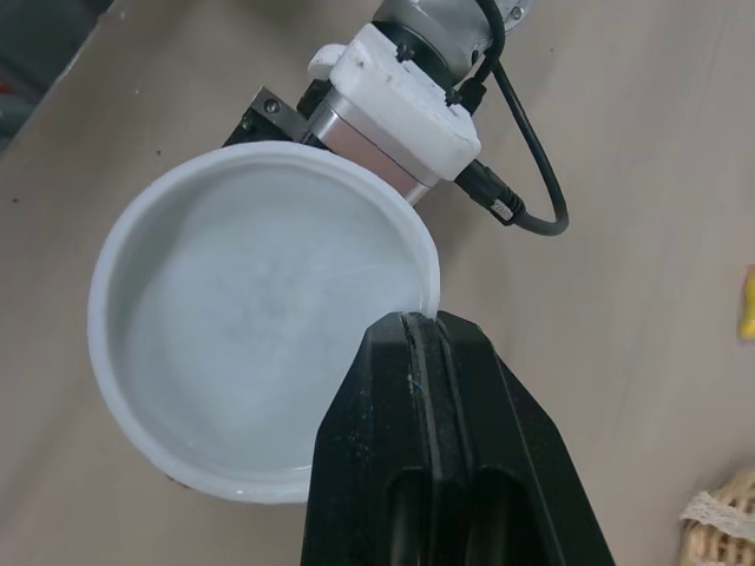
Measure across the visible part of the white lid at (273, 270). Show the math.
Real size ≈ 6.8 cm
Endpoints: (145, 454), (350, 162)
Size in pixels = √((350 - 145)² + (454 - 162)²) = 357 px
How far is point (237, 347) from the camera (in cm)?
10.2
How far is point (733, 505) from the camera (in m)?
0.324
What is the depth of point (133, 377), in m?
0.089
